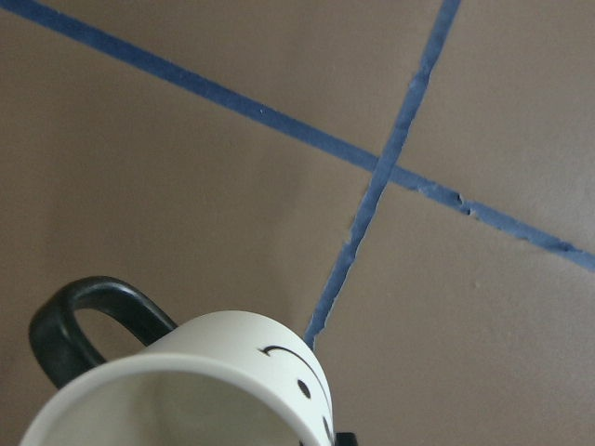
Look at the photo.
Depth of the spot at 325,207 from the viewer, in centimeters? 23.1 centimeters.
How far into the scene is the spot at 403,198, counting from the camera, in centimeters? 23.5 centimeters.
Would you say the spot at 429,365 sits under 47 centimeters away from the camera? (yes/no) Yes.
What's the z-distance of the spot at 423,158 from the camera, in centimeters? 23.5 centimeters.
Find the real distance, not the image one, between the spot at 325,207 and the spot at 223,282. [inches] 2.7 inches.
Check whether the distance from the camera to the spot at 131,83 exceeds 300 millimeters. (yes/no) No.
